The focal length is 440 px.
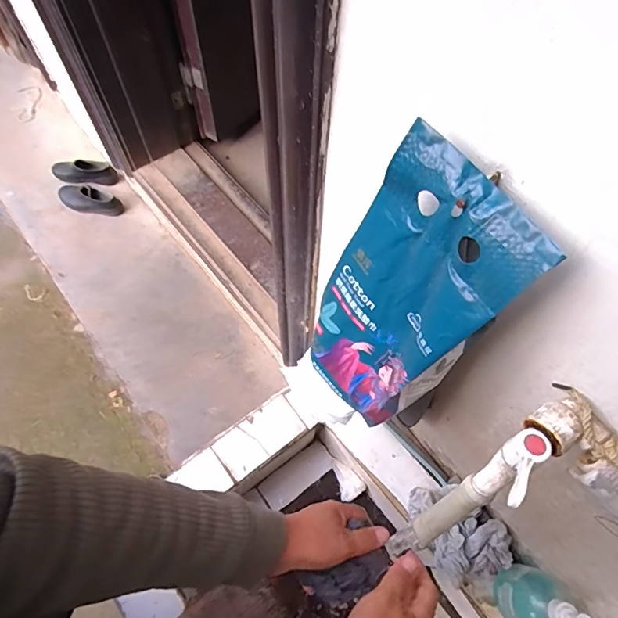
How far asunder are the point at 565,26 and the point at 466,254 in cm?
14.1

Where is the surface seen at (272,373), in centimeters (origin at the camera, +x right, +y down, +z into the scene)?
(-11.1, 19.7, 134.0)

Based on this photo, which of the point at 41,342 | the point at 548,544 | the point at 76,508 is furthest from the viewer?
the point at 41,342

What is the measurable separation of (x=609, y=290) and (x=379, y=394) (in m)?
0.23

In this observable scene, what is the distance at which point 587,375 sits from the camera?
36.1 centimetres

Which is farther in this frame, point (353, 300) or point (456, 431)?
point (456, 431)

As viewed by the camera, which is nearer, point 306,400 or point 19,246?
point 306,400

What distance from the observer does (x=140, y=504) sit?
34.9cm

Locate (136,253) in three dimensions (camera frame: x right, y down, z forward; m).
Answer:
(-0.595, -0.193, 1.518)

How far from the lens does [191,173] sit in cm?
146.4

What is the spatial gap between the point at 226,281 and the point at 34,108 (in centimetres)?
116.6

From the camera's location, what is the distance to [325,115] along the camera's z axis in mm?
432

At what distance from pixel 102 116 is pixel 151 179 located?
23.9 centimetres

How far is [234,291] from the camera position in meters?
1.35

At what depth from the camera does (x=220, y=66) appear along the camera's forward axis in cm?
135.7

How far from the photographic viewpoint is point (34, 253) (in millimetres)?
1512

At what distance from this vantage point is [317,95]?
41.4cm

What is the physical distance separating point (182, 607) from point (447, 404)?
1.586 feet

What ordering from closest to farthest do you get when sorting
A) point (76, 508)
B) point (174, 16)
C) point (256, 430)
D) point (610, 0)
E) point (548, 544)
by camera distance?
point (610, 0) < point (76, 508) < point (548, 544) < point (256, 430) < point (174, 16)

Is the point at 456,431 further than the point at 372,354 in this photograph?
Yes

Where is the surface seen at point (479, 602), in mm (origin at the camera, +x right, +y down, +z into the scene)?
(257, 442, 663)

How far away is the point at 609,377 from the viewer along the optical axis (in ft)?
1.13

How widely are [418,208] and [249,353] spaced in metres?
1.08
